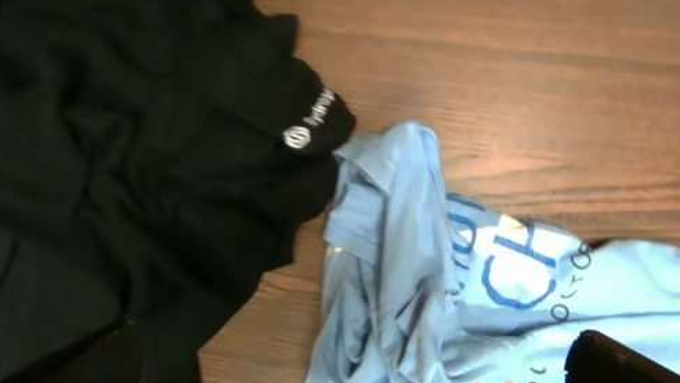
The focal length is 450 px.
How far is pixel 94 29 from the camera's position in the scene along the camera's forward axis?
1.202 feet

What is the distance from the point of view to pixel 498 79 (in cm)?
36.9

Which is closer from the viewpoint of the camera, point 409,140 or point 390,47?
point 409,140

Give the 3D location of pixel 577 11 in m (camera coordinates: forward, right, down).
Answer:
(0.363, 0.198, -0.150)

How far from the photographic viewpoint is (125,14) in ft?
1.21

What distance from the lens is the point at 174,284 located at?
0.36 metres

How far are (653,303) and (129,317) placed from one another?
424 millimetres

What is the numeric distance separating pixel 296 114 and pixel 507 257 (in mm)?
201

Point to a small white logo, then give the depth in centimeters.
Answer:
(314, 119), 35.0 centimeters

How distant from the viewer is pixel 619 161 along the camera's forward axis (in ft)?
1.18

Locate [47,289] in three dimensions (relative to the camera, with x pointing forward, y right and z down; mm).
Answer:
(385, -245, 83)

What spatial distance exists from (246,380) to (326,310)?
0.10 metres

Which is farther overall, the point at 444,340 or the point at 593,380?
the point at 444,340

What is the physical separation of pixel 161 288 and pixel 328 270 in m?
0.13

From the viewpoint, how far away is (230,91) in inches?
13.04

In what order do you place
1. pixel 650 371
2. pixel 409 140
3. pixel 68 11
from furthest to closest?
pixel 68 11, pixel 409 140, pixel 650 371

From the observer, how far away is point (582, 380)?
0.09 metres

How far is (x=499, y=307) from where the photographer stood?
36.5 cm
